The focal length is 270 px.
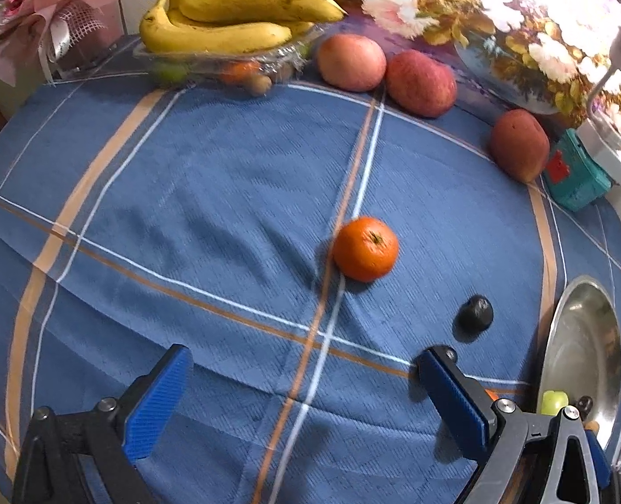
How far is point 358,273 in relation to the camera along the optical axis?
0.160 meters

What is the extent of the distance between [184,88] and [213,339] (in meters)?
0.258

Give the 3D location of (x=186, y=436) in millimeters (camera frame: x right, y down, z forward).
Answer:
(-74, 109, 123)

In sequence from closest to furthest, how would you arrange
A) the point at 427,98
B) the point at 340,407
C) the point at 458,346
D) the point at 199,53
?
1. the point at 340,407
2. the point at 458,346
3. the point at 199,53
4. the point at 427,98

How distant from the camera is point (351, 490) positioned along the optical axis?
0.394 feet

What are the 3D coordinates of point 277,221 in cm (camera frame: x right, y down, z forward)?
(-2.2, -2.0, 18.2)

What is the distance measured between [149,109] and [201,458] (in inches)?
12.11

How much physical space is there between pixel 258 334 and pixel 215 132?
171 millimetres

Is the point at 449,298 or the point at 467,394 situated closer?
the point at 467,394

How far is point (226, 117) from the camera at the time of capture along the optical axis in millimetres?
218

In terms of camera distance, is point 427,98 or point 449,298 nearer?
point 449,298

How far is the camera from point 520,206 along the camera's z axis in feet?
0.731

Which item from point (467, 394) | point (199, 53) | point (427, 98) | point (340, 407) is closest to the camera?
point (467, 394)

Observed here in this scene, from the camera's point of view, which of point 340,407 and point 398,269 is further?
point 398,269

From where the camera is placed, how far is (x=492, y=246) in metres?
0.197

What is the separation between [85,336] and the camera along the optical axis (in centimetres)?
13.4

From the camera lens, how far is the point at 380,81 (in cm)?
24.5

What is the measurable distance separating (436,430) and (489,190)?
0.219 metres

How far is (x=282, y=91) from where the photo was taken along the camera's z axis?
0.240 meters

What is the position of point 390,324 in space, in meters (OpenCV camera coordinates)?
(0.052, 0.047, 0.167)

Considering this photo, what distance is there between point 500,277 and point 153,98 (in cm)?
38.1

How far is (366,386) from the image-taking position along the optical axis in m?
0.149

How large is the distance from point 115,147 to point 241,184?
5.67 inches
